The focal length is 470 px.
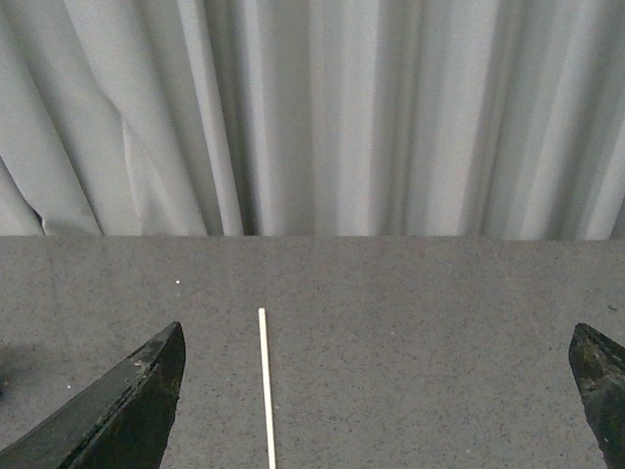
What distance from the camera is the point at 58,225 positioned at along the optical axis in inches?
26.96

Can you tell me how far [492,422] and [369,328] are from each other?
0.158 m

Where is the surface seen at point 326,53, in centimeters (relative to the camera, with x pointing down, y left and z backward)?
(-23.3, -1.8, -60.0)

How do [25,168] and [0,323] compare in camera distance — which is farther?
[25,168]

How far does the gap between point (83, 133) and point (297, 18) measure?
0.328 m

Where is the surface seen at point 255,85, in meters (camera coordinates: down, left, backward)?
(-0.186, 0.071, -0.583)

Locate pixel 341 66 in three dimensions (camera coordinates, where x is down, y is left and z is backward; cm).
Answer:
(-21.6, -3.7, -59.7)

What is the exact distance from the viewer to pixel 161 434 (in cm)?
9.0

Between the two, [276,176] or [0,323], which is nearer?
[0,323]

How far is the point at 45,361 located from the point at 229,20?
436 millimetres

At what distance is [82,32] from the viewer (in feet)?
1.718

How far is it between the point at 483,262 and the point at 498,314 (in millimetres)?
107

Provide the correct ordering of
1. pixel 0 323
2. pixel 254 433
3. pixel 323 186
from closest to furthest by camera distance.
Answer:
pixel 254 433, pixel 0 323, pixel 323 186

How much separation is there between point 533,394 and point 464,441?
0.305 ft

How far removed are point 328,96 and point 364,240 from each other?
0.208 meters

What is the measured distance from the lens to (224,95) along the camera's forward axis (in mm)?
609

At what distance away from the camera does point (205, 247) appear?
669 mm

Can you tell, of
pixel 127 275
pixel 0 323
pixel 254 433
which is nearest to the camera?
pixel 254 433

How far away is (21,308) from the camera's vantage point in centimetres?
56.0

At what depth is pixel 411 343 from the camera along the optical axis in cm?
49.5

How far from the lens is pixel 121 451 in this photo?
76 mm

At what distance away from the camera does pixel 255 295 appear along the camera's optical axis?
571 millimetres
